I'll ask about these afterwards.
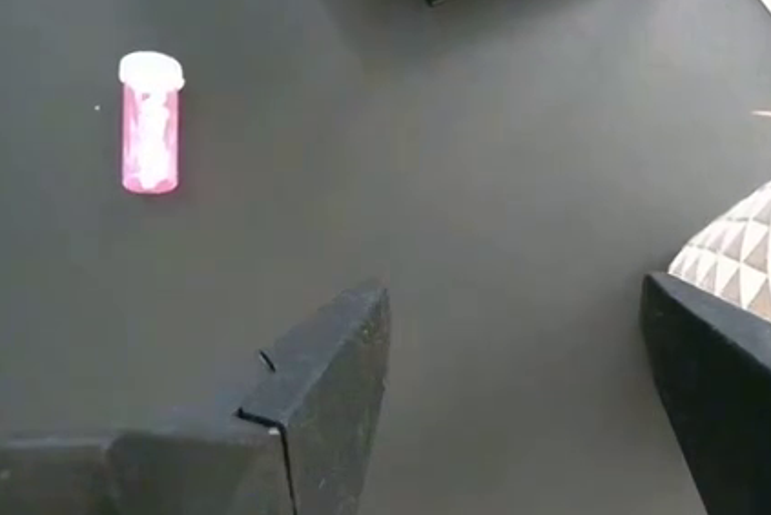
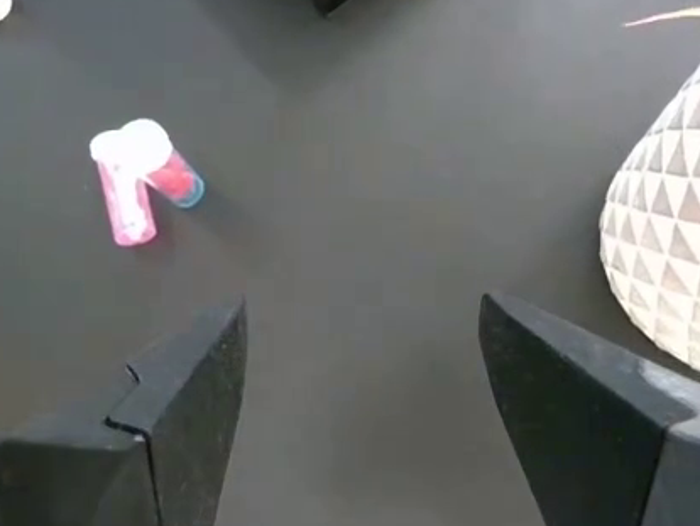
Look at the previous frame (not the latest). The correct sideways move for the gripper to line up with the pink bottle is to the left.
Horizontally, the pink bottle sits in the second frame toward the left.
